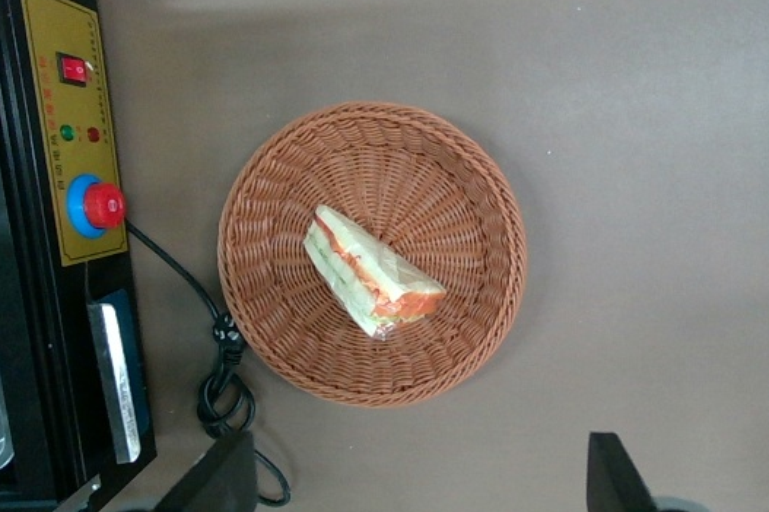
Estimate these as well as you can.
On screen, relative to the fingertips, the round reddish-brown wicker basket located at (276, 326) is higher.
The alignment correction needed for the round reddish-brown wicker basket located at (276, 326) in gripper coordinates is 7.0 inches left and 3.2 inches down.
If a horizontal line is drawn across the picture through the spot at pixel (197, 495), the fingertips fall above it.
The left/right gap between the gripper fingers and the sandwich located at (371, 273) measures 2.7 inches left.
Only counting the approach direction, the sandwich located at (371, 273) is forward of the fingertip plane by 12.7 inches.
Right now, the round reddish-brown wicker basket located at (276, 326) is 17.3 inches from the gripper tips.
